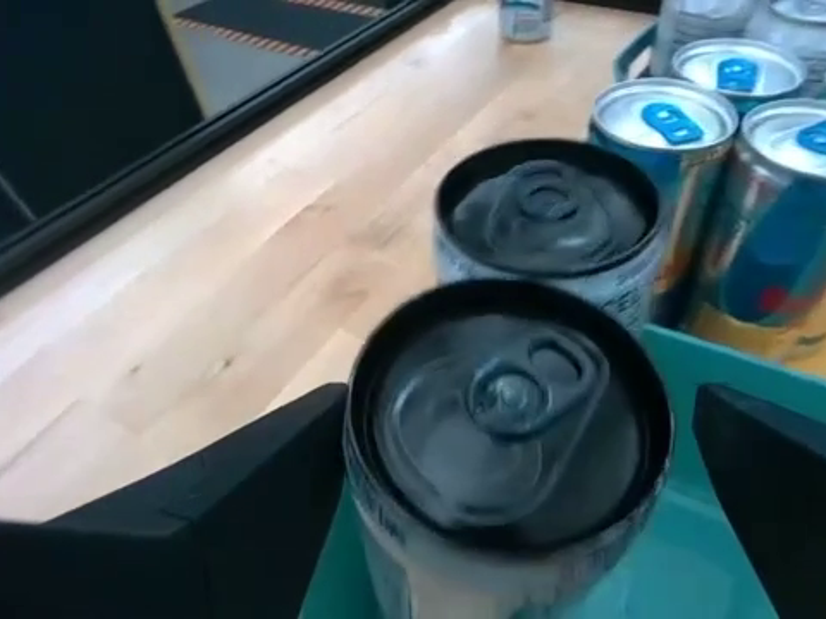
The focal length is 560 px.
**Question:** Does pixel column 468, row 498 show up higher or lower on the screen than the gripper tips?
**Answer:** Lower

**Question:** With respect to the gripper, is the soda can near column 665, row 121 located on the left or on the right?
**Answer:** Right

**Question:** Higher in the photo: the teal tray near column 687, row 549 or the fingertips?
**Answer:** The fingertips

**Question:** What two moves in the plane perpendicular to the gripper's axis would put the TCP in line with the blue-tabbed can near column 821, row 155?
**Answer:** 10.2 centimetres right, then 4.3 centimetres up

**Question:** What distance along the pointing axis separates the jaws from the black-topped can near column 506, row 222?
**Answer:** 3.8 centimetres

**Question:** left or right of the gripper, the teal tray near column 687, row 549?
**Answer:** Right

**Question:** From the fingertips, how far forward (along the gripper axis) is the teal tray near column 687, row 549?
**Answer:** 8.2 centimetres

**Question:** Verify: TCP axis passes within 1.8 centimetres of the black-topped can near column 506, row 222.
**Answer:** Nope

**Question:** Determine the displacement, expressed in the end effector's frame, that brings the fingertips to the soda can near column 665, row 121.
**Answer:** 5.6 centimetres right, then 5.3 centimetres up, then 11.5 centimetres forward

